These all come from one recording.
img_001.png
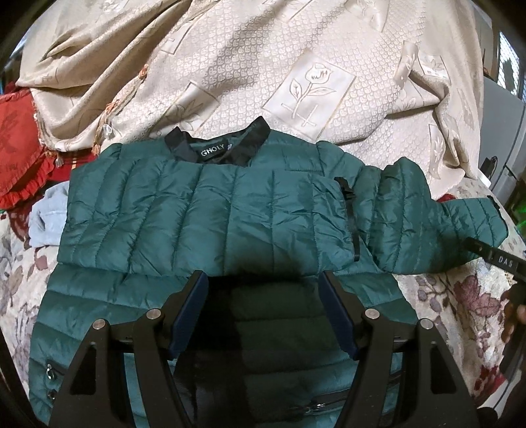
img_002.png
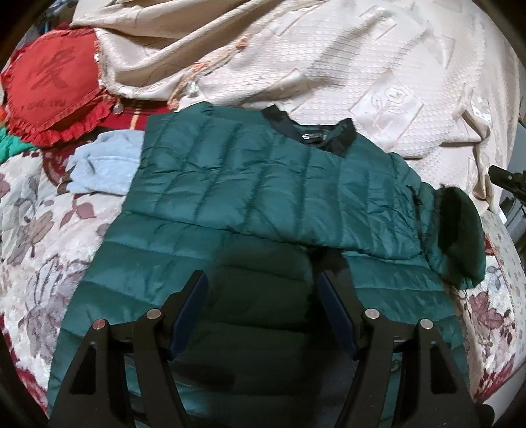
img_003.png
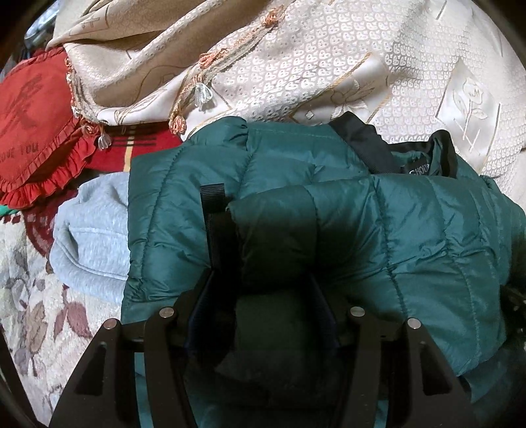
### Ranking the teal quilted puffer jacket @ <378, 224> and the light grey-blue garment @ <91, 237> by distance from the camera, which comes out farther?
The light grey-blue garment.

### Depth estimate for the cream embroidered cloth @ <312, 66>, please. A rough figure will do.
6 inches.

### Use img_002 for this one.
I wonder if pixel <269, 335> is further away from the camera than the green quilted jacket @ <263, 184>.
No.

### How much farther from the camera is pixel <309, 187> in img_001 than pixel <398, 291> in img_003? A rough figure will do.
6 inches.

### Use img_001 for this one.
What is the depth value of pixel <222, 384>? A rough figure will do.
4 inches.

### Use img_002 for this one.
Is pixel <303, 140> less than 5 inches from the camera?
No.

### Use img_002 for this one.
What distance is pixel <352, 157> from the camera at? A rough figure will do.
11 inches.

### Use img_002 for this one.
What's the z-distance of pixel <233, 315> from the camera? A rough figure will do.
5 inches.

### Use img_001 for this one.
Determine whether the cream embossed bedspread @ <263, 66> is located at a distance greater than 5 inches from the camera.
Yes.

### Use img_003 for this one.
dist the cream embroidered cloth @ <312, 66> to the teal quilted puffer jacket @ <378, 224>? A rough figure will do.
7 inches.

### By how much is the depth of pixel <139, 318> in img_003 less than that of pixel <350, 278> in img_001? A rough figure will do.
4 inches.

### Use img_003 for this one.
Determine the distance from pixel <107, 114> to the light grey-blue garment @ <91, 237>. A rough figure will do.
6 inches.

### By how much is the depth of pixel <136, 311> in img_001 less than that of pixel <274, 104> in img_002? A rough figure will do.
6 inches.

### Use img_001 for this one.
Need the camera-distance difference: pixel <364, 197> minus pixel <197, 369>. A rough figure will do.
5 inches.

